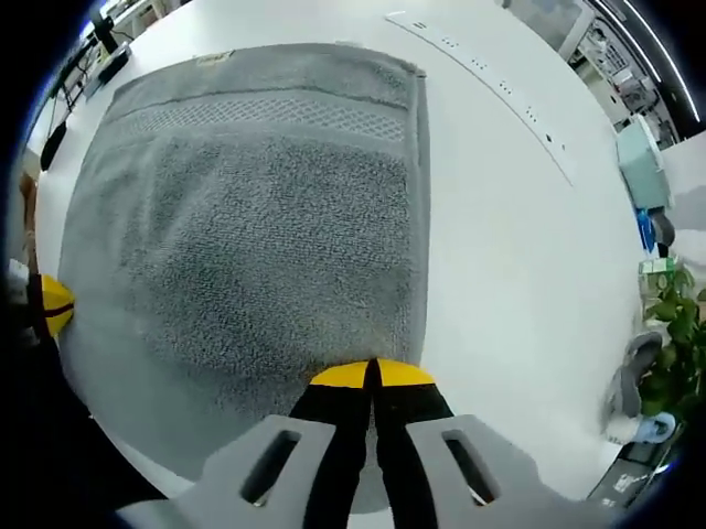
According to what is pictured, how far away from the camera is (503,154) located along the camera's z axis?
0.156 meters

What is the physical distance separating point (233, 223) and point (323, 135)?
0.074m

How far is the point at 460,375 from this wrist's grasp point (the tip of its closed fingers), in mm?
54

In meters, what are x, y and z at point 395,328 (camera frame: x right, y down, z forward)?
(0.015, 0.039, 0.118)

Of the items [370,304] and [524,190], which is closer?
[370,304]

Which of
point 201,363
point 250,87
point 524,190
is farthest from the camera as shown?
point 524,190

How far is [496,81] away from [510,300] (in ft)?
0.769

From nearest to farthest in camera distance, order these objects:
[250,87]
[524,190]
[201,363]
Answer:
[201,363]
[250,87]
[524,190]

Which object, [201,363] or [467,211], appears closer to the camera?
[201,363]

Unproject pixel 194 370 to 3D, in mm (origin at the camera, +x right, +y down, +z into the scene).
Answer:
(-99, 66, 93)

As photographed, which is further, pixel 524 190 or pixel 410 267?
pixel 524 190

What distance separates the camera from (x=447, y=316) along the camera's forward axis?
0.130m

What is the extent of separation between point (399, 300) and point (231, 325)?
0.092 metres

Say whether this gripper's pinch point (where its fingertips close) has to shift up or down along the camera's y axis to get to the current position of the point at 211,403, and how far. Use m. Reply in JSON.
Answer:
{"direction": "down", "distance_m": 0.030}

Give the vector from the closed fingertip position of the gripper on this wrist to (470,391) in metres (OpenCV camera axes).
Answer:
(0.059, 0.038, 0.001)

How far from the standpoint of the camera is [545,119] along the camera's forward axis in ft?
0.605

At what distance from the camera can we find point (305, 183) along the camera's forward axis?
0.121 m

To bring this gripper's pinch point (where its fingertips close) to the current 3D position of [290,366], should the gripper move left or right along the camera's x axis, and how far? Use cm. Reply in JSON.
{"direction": "left", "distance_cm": 5.1}

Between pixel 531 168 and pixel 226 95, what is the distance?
259 mm

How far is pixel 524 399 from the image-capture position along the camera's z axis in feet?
0.448

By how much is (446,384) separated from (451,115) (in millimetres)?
195

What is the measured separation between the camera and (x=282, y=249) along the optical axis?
0.115 metres

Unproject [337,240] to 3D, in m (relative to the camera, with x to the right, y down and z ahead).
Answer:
(-0.016, -0.008, 0.120)

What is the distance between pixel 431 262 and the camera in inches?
5.17

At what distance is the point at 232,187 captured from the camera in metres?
0.114

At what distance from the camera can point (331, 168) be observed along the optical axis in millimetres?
124

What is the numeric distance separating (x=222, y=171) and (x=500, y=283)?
0.193m
